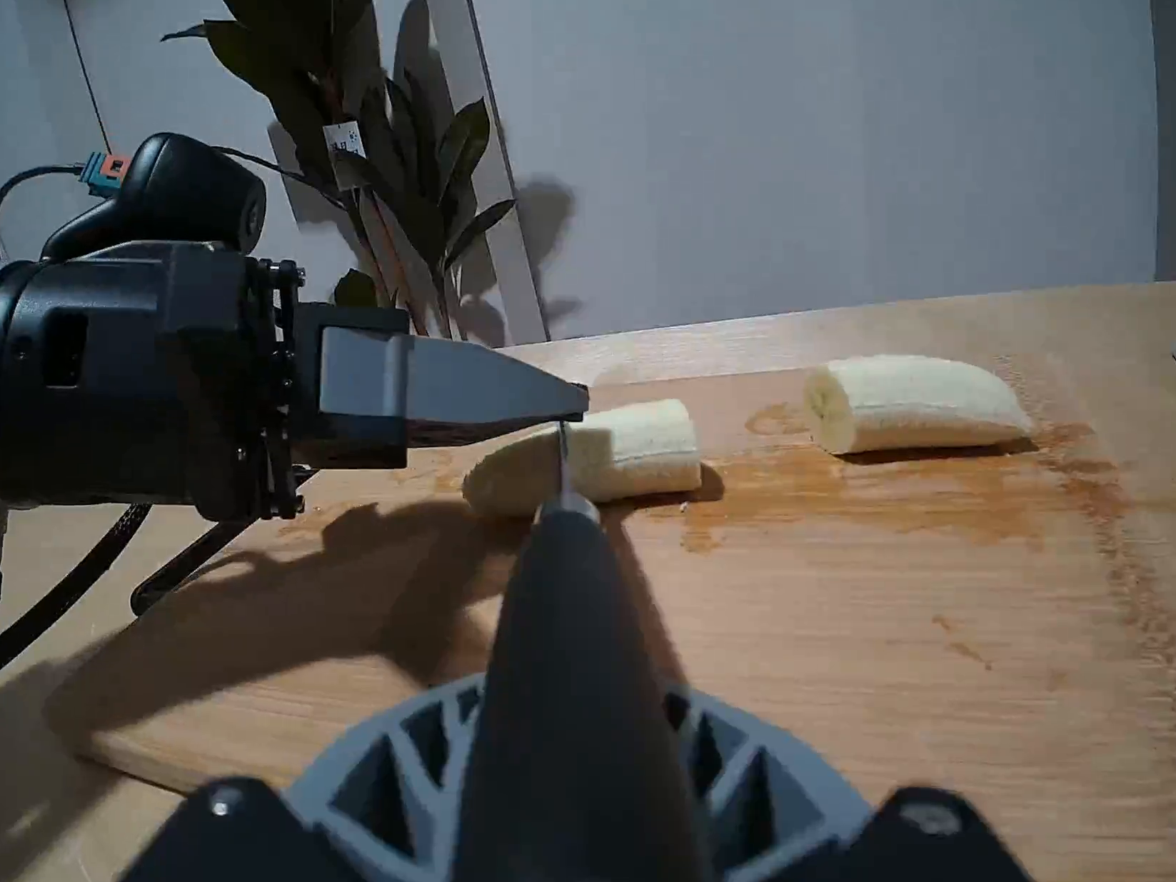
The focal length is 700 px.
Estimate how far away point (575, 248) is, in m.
1.652
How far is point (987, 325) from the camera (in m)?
0.376
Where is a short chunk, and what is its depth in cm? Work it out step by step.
Location: (640, 447)
Edge pixels: (466, 478), (697, 442)
Apparent size = √((697 - 466)² + (478 - 442)²) = 234 px
Physical size ≈ 8.6 cm
Depth = focal length · physical size / apparent size = 700 · 8.6 / 234 = 25.7 cm
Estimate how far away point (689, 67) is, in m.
1.380
